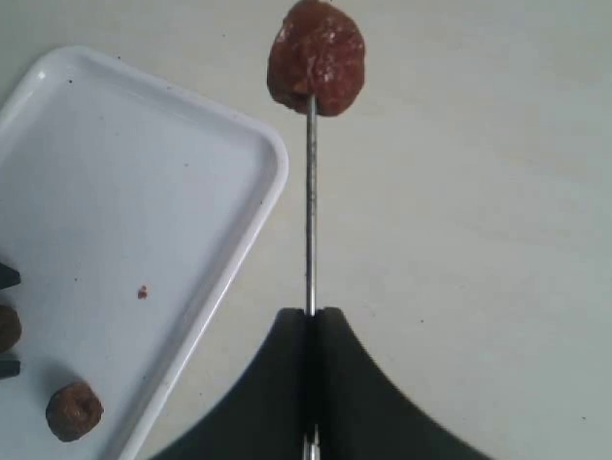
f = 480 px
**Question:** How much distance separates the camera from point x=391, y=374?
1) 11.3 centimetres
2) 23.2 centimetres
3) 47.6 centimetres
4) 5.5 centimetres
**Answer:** 2

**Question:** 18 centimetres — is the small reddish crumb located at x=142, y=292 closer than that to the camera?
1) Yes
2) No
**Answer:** 2

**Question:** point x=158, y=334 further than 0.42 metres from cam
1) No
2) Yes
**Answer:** 1

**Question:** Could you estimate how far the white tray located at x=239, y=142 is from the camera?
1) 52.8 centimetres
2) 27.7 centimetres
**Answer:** 2

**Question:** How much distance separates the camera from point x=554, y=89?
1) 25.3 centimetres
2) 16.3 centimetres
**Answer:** 1

